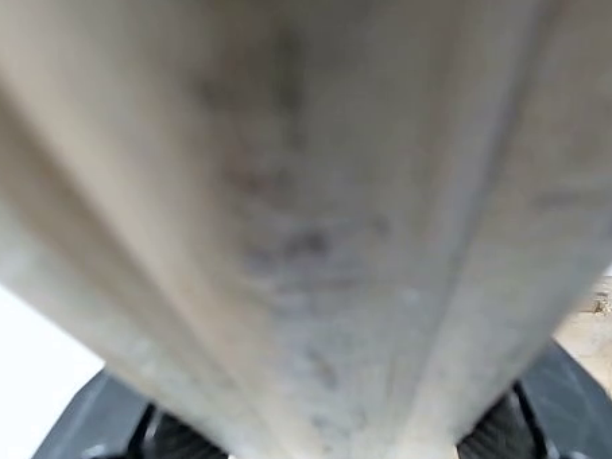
Input: Identify whichever of the surface at (260, 89) and the surface at (100, 403) lies farther from the camera.
Output: The surface at (100, 403)
Input: What's the additional depth of the surface at (468, 454) compared with the surface at (103, 191)? A rough figure will do.
Output: 1 in
Input: Depth ordering question: the surface at (485, 405) in front of the surface at (530, 233) relative to the camera? Write 1 for yes and 0 for no.
Output: 0
